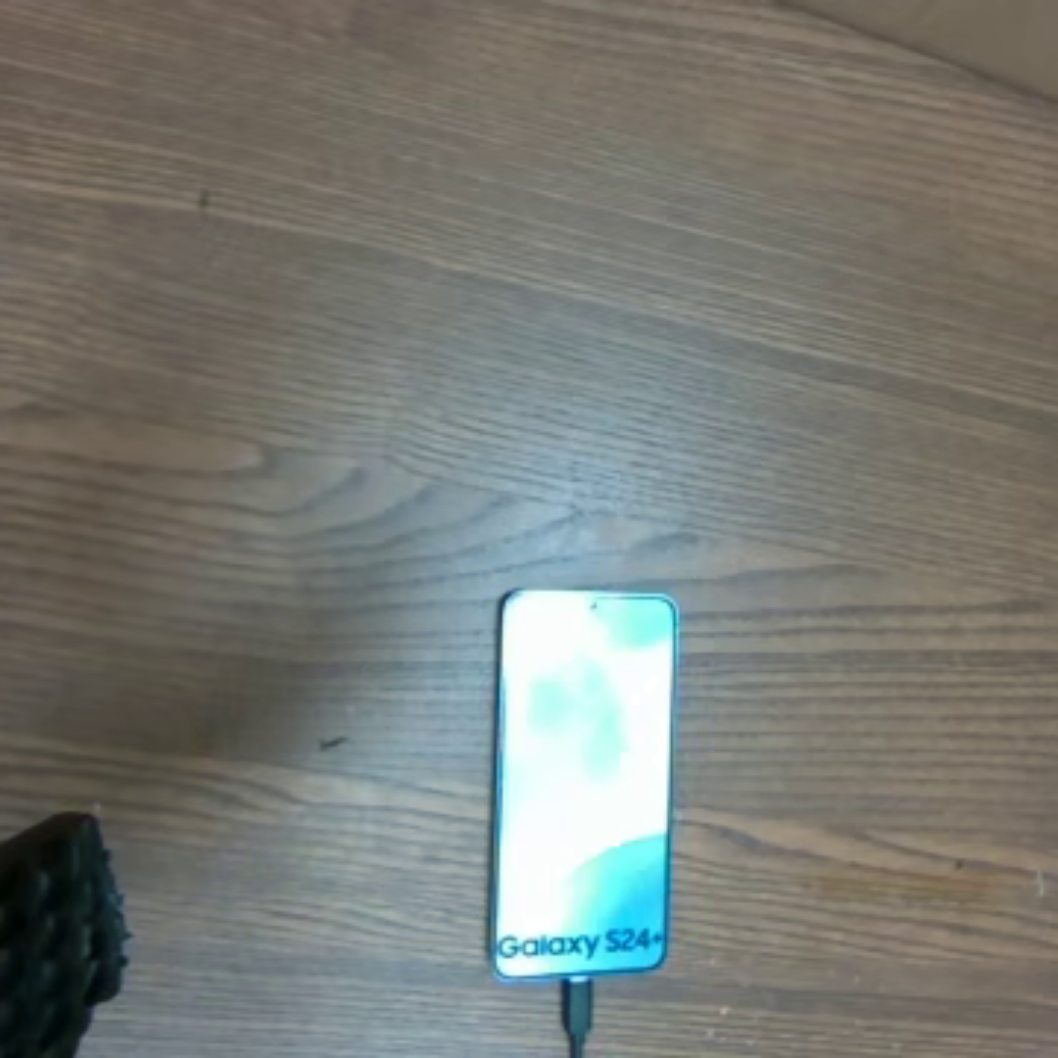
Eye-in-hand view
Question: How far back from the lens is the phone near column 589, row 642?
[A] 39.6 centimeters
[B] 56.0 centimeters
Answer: A

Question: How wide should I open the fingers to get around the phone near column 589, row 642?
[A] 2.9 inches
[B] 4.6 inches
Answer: A

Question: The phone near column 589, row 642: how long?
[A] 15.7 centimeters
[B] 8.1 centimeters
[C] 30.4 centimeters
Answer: A

